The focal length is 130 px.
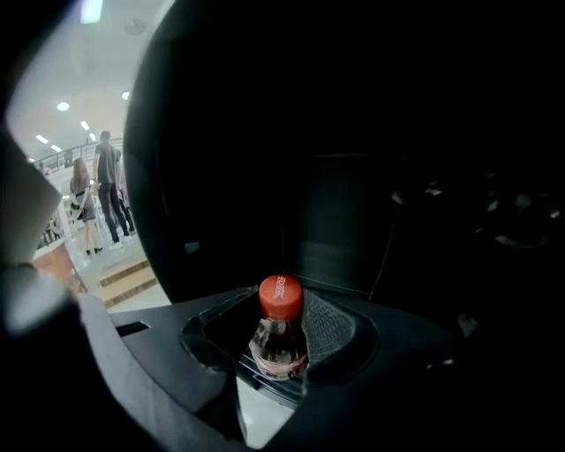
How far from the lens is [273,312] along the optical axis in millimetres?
89

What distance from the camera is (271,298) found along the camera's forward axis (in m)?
0.091

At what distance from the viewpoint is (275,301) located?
9.0cm

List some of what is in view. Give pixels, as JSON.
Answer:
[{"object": "clear soda bottle", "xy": [280, 335]}]

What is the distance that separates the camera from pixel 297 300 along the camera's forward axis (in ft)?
0.302
